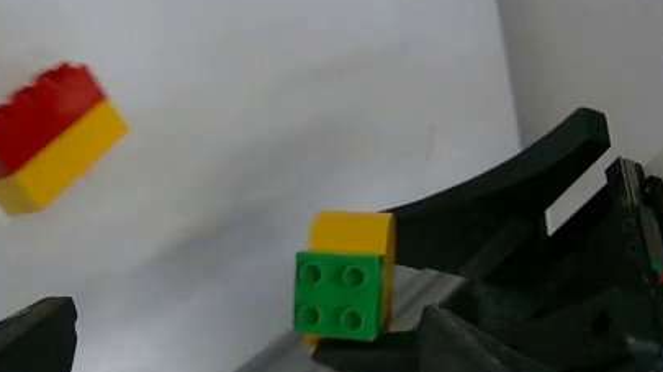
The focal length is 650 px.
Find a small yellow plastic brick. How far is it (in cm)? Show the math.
Position in the image: (45, 177)
Edges: (2, 205), (122, 119)
Span in the image = √((122 - 2)² + (205 - 119)²) = 148 px
Real span ≈ 6.8 cm
Depth = focal length × real span / span in the image = 650 × 6.8 / 148 = 29.9 cm
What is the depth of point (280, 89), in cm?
44.9
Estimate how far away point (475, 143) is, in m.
0.69
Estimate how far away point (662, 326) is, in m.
0.20
